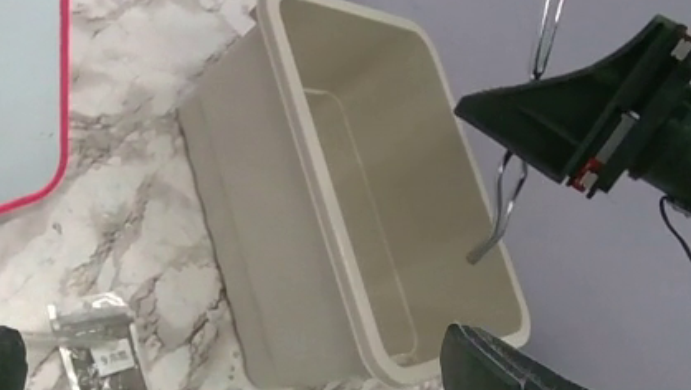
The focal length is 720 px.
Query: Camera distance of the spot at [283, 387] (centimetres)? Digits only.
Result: 56.4
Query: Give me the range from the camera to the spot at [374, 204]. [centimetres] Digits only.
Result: 67.9
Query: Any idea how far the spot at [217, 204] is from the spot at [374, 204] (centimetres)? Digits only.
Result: 17.7
